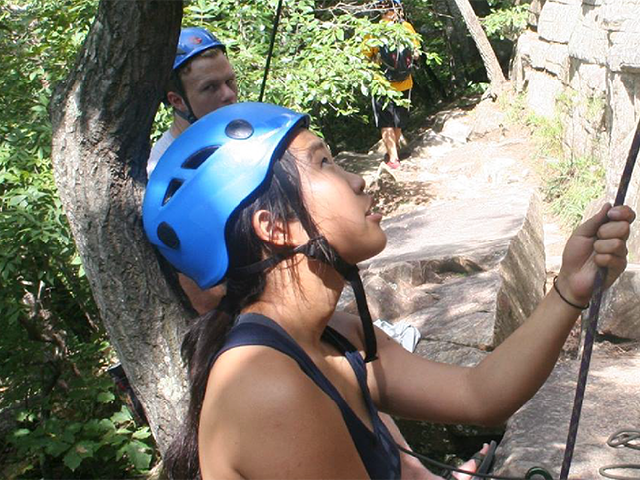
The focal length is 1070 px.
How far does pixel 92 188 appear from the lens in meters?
2.49

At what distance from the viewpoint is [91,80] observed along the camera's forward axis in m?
2.45

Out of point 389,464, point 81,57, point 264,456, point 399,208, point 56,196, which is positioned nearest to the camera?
point 264,456

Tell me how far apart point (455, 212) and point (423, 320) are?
2668 mm

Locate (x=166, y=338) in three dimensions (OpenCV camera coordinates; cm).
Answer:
(-35, 23, 259)

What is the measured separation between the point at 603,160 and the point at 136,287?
668 cm

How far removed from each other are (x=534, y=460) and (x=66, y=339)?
4.24m

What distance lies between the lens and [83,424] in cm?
542

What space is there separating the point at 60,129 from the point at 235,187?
1.02m

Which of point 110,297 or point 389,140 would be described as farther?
point 389,140

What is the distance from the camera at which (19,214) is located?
16.8 ft

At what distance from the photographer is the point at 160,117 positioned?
569cm

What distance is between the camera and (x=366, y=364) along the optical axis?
1913mm

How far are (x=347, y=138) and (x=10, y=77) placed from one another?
935 cm

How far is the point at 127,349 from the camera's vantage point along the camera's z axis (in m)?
2.61

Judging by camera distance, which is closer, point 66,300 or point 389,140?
point 66,300

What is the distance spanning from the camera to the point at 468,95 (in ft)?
49.0

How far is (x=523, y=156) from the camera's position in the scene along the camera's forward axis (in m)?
10.6

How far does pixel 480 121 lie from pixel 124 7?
1028cm

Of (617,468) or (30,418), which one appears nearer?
(617,468)

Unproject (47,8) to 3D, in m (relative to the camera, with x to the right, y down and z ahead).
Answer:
(-1.45, -1.25, 6.05)

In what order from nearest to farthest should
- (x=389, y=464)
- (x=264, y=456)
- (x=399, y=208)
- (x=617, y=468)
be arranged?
(x=264, y=456) < (x=389, y=464) < (x=617, y=468) < (x=399, y=208)

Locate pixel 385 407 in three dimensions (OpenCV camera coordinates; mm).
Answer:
(119, 305, 1955)
